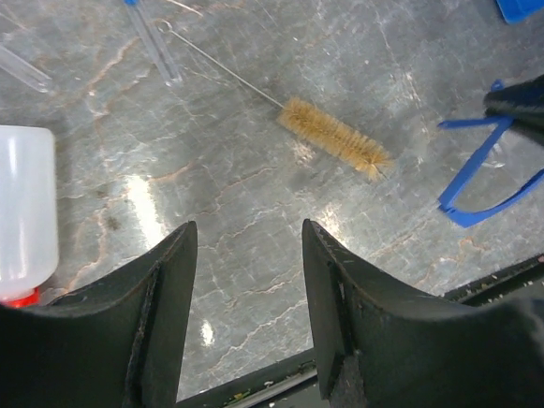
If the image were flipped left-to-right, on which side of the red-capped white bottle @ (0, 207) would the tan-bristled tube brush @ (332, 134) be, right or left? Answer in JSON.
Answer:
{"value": "left"}
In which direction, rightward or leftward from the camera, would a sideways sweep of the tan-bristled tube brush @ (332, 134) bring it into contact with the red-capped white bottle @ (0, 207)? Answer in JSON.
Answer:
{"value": "leftward"}
